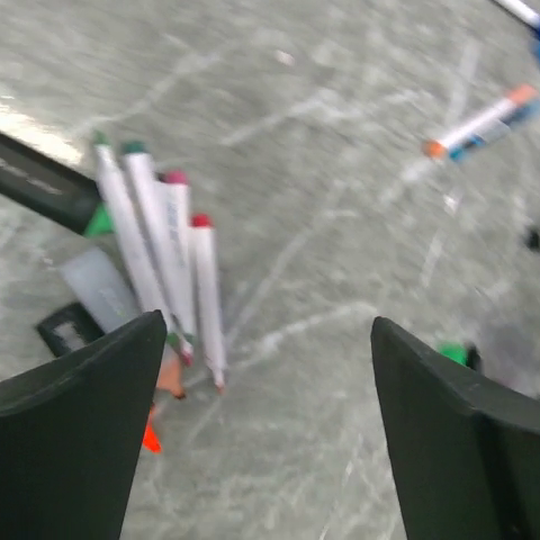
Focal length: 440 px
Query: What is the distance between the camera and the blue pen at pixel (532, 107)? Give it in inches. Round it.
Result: 15 inches or so.
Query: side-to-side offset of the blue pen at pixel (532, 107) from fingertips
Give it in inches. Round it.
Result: Probably 9 inches right.
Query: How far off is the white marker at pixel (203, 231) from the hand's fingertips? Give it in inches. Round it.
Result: Estimated at 5 inches.
